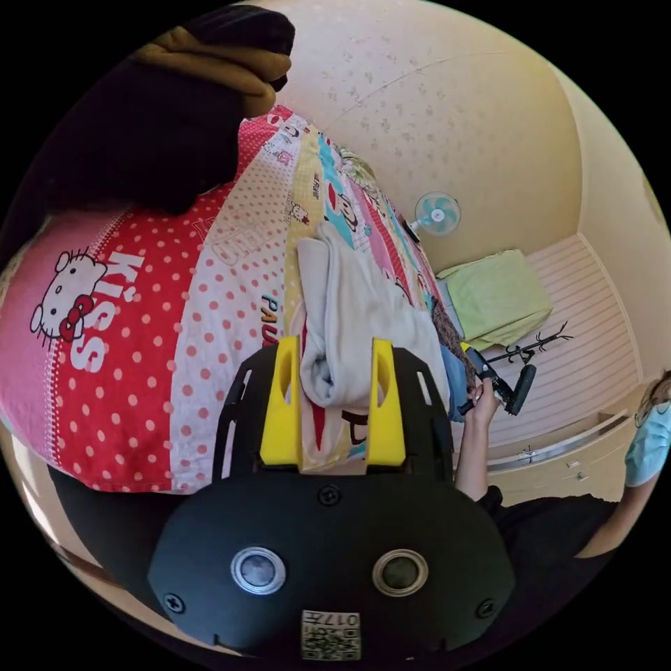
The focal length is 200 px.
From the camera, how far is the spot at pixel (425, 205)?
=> Around 1.395 meters.
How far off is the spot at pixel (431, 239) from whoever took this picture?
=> Around 1.966 meters.
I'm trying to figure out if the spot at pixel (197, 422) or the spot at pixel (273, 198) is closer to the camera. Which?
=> The spot at pixel (197, 422).
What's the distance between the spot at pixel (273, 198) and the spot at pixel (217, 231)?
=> Around 0.193 meters.
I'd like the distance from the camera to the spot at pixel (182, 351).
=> Around 0.146 meters.
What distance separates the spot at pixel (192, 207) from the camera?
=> Around 0.188 meters.
